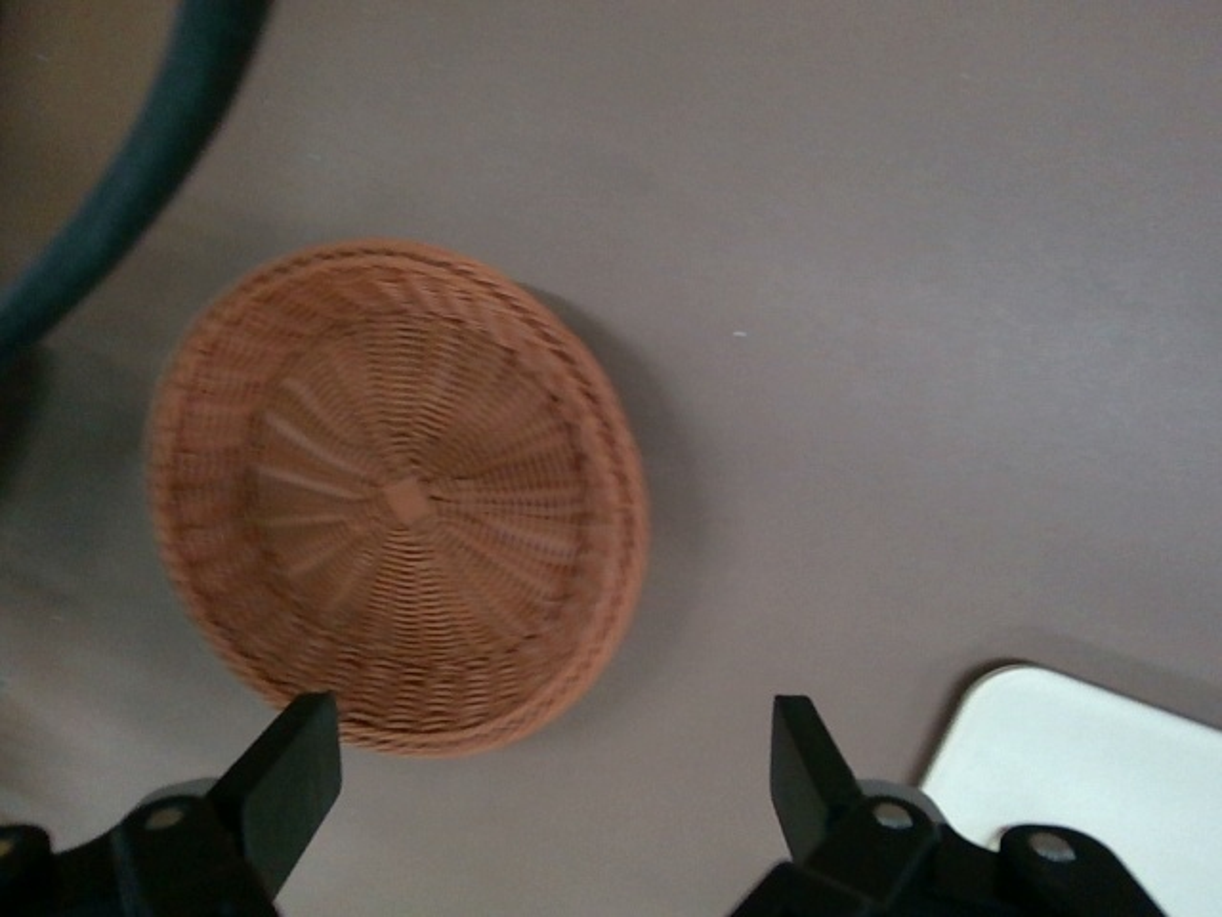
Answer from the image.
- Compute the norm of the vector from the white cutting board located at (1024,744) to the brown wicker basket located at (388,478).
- Roughly 40.0 centimeters.
